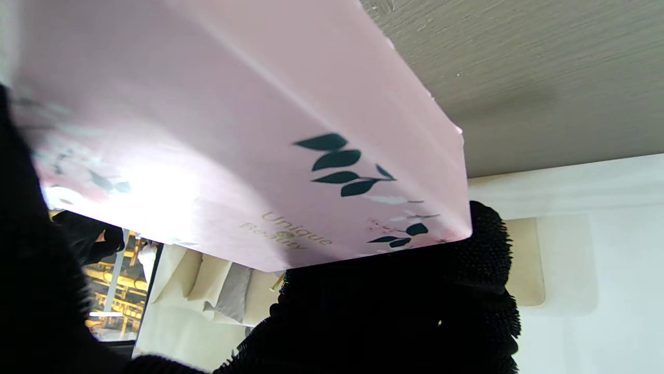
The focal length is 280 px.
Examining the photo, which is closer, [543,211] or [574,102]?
[574,102]

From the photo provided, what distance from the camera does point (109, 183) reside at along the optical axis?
0.071 m

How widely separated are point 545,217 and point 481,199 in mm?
84

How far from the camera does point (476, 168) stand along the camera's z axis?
41.6 cm

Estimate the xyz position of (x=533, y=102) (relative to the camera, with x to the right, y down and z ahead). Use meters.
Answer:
(0.181, -0.084, 0.244)

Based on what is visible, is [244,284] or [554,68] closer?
[554,68]

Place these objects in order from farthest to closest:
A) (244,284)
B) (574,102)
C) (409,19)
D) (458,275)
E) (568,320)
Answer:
1. (244,284)
2. (568,320)
3. (574,102)
4. (409,19)
5. (458,275)

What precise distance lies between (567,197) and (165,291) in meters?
0.867

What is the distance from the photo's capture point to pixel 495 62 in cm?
20.5

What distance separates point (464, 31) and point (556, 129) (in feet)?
0.593

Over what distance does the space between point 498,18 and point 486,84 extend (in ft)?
0.223

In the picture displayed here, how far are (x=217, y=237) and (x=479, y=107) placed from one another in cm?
26.5

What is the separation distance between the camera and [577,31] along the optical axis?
0.559 feet

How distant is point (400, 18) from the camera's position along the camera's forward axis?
0.586 ft

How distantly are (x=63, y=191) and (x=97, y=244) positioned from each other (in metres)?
0.341

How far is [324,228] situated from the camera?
3.34 inches

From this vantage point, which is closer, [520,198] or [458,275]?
[458,275]

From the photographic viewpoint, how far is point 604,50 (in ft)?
0.595

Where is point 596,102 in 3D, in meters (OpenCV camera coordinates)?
(0.228, -0.080, 0.234)

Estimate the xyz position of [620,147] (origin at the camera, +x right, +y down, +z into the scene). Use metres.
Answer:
(0.320, -0.055, 0.301)

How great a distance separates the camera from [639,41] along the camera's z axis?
0.558ft

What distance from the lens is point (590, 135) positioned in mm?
285

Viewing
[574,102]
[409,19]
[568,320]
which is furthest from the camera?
[568,320]
